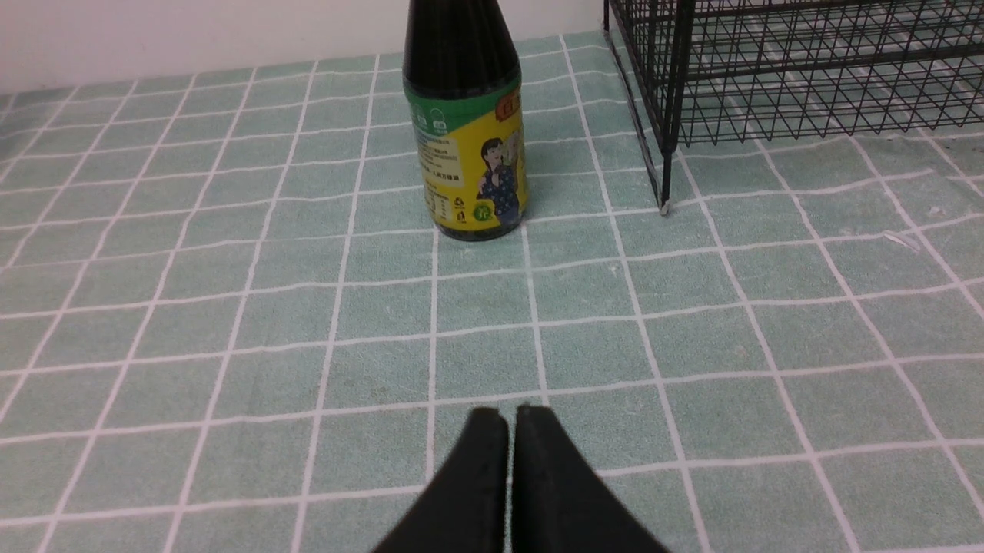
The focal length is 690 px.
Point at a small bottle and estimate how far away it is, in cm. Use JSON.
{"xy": [463, 77], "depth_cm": 31.2}
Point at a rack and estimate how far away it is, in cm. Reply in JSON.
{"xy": [733, 54], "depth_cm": 50.0}
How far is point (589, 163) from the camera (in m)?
0.419
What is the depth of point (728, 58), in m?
0.496
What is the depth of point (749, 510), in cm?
24.9
